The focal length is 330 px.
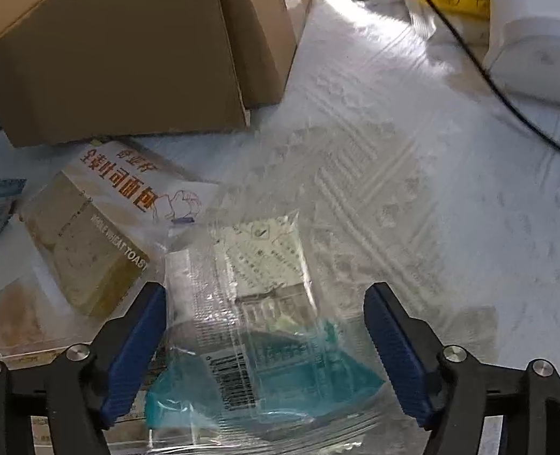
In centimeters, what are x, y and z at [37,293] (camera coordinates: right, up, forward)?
(-16.3, -4.9, 17.8)

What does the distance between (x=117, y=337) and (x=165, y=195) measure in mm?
90

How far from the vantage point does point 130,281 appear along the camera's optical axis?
0.491 ft

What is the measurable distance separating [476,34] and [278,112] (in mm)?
157

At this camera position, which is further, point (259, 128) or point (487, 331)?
point (259, 128)

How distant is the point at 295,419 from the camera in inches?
3.74

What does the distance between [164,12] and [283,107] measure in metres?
0.097

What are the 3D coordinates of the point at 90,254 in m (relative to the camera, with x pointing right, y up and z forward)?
(-0.097, -0.016, 0.150)

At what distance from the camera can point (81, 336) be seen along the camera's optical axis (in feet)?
0.499

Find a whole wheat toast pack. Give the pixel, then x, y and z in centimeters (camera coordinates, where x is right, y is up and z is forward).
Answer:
(94,245), at (-9.5, -1.1, 15.1)

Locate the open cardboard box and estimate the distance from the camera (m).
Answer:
(121, 52), 0.154 m

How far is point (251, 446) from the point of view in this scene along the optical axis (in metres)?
0.088

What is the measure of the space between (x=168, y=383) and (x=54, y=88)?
0.706 ft

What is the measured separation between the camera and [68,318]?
16.0cm

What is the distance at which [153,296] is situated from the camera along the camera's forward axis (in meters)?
0.099

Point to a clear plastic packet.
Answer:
(266, 352)

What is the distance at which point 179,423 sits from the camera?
90mm

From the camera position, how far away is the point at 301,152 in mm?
178

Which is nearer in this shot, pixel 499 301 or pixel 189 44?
pixel 499 301

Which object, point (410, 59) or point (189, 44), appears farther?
point (410, 59)
